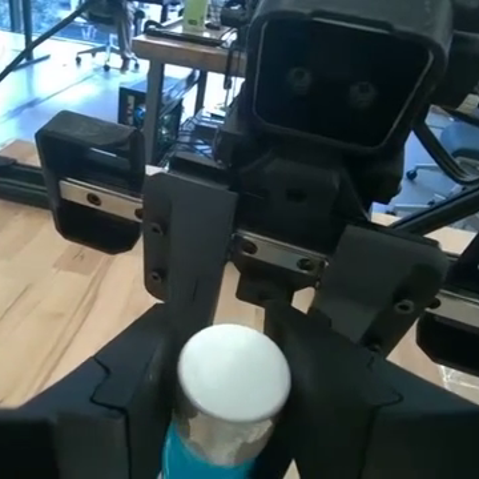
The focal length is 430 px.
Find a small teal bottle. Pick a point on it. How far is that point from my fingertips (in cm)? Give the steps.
Where the fingertips would meet: at (222, 318), depth: about 11.0 cm
Small teal bottle: at (234, 378), depth: about 8.5 cm
Ahead = object depth - fingertip depth = 8.5 - 11.0 = -2.5 cm
Right of the fingertips: about 0.0 cm
Down from the fingertips: about 0.8 cm
Total distance = sqrt(ahead^2 + right^2 + down^2) = sqrt((-2.5)^2 + 0.0^2 + 0.8^2) = 2.6 cm
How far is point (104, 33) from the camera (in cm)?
444.6
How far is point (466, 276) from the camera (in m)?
0.14
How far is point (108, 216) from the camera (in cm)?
17.8
